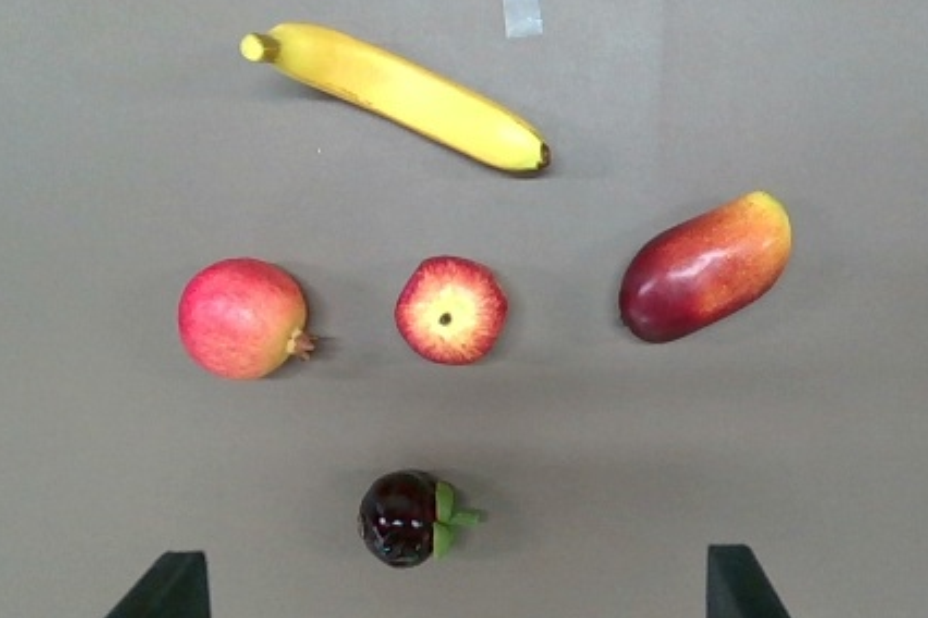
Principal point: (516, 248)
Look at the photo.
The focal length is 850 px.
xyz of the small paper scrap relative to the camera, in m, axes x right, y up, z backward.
0.003, 0.153, -0.552
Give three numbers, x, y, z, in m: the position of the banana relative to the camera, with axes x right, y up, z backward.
-0.071, 0.095, -0.520
